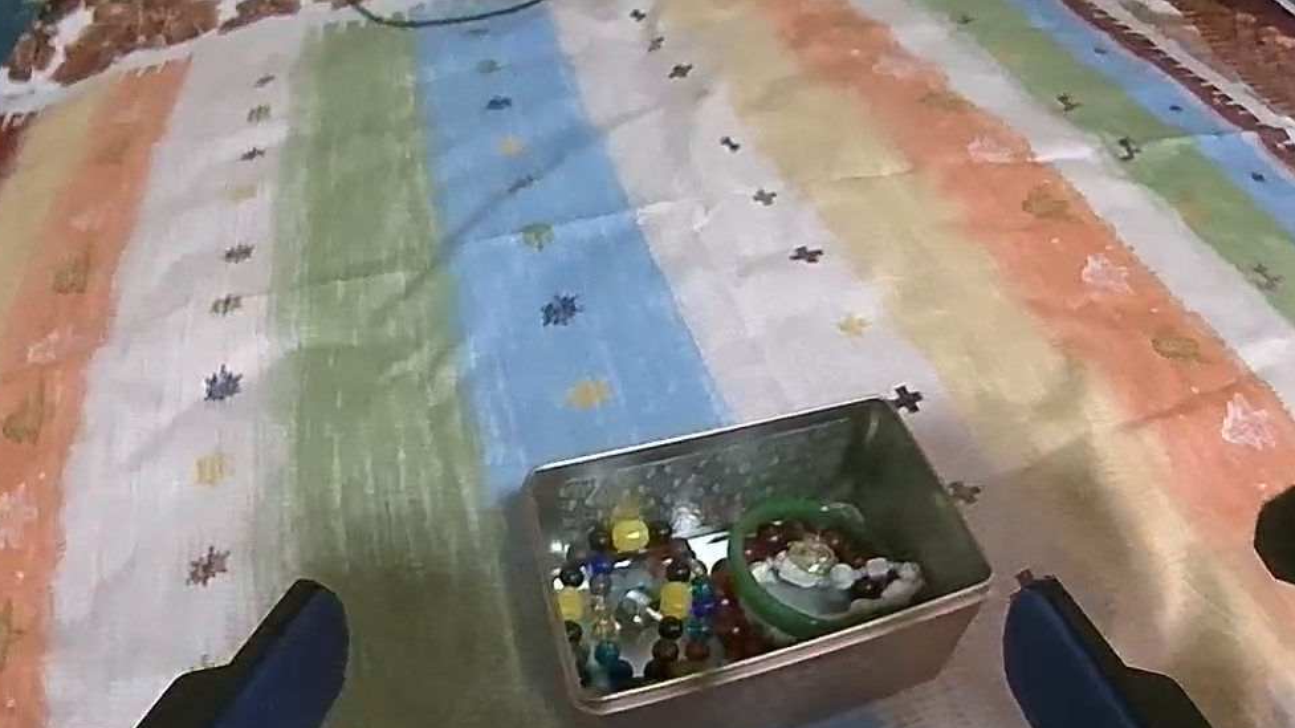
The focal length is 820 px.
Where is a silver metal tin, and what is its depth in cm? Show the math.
Position in the image: (855, 450)
Edge pixels: (719, 430), (793, 726)
Size in pixels = √((793 - 719)² + (726 - 430)²) = 305 px
True size ≈ 10.8 cm
Depth = focal length · true size / size in pixels = 820 · 10.8 / 305 = 29.0 cm
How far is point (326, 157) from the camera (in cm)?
51.8
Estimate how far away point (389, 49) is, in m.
0.63
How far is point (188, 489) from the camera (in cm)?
32.8
